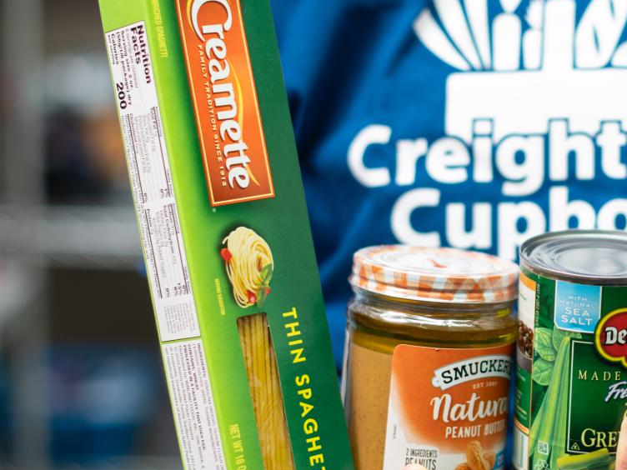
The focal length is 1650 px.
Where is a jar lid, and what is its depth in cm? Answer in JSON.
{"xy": [434, 274], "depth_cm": 72.5}
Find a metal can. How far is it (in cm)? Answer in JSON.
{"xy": [588, 354], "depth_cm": 71.7}
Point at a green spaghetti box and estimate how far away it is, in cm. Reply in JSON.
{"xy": [228, 257], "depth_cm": 70.8}
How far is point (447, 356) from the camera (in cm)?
72.2
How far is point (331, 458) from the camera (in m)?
0.742
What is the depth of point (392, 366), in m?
0.728
